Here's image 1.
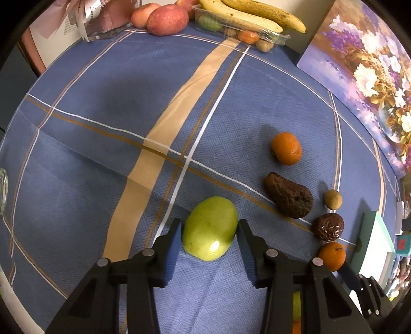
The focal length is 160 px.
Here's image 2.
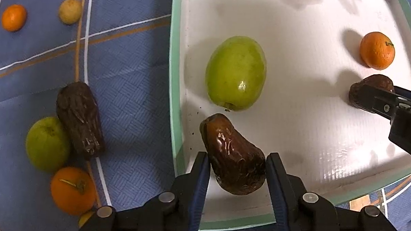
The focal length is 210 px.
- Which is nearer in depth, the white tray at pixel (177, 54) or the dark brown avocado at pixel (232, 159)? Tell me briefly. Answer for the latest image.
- The dark brown avocado.
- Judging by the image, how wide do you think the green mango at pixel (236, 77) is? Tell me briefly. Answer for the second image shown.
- It's about 1.5 in across.
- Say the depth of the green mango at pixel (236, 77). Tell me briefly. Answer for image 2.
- It's about 4.7 in away.
